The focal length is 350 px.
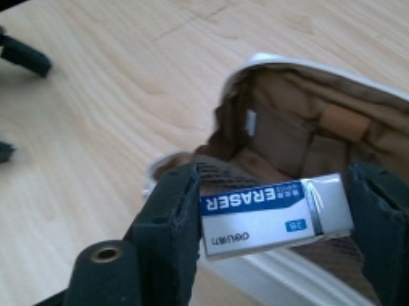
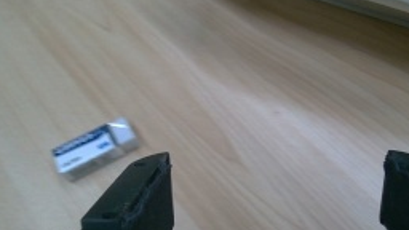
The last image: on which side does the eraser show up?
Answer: left
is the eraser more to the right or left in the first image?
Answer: right
